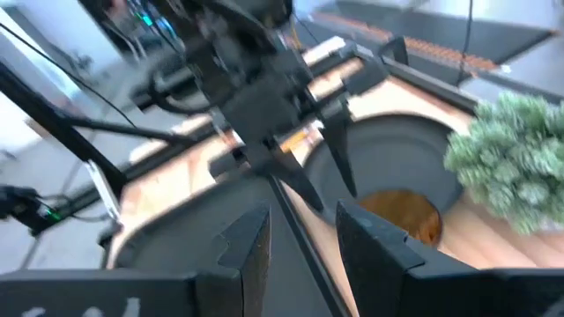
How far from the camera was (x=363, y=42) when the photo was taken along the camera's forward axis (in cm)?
273.5

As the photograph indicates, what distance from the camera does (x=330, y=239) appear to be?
16.32 inches

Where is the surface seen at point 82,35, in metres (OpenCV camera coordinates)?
(-3.280, -2.083, 4.683)

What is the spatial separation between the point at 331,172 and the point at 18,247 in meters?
3.308

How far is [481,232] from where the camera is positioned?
1.118 ft

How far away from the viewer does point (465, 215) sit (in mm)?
363

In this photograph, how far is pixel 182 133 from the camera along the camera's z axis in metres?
0.826

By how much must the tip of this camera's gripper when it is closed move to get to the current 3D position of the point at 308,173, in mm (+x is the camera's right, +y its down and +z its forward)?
(43, 4, 417)

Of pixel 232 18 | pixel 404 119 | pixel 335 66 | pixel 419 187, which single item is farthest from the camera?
pixel 335 66

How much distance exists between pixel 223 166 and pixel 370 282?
22.2 centimetres

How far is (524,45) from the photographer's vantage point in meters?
1.818

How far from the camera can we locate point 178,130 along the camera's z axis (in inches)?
34.23

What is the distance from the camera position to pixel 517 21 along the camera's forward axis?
2.028 metres

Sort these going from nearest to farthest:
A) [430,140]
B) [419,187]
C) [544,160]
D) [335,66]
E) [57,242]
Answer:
[544,160]
[419,187]
[430,140]
[335,66]
[57,242]

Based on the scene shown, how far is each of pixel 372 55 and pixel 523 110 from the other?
1.608 ft

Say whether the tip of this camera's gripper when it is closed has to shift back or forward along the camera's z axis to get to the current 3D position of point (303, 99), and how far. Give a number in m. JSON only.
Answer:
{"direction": "forward", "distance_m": 0.143}

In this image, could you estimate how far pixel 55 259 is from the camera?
7.172 ft

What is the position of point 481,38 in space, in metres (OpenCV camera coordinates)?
(1.475, -0.897, 2.060)

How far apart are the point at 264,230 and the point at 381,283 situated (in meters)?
0.034

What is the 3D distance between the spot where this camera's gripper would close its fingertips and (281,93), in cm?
11.8

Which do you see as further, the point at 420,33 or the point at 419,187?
the point at 420,33

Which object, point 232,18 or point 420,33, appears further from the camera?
point 420,33

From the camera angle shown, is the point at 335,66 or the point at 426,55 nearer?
the point at 335,66

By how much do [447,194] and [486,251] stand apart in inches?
3.44

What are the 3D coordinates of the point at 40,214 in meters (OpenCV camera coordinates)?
(-0.646, 0.144, 0.760)

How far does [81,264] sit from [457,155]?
2456 millimetres

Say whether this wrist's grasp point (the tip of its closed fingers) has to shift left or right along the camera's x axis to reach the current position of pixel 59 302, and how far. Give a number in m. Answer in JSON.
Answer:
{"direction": "left", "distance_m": 0.038}
